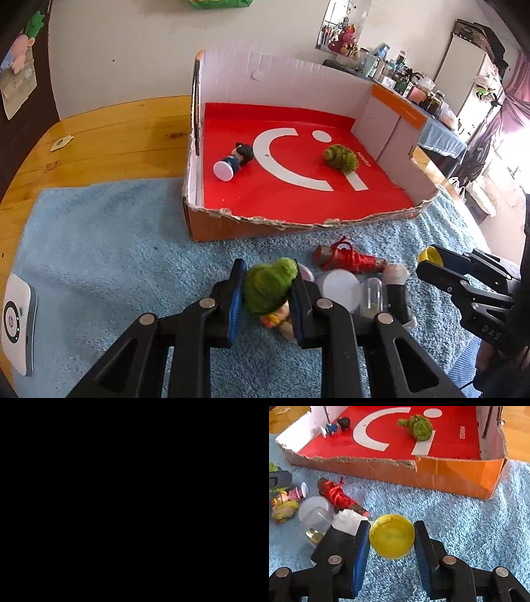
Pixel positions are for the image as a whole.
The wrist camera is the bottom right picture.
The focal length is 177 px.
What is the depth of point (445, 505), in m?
0.162
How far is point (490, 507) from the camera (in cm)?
15.2
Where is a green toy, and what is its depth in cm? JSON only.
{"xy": [269, 468], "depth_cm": 16.6}
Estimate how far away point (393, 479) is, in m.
0.182
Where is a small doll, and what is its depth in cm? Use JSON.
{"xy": [294, 494], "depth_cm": 18.8}
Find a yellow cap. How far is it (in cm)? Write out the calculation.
Position in the image: (392, 537)
Edges: (392, 513), (392, 559)
Apparent size = 559 - 513 = 46 px
True size ≈ 3.0 cm
Distance = focal length * true size / apparent size = 177 * 3.0 / 46 = 11.5 cm
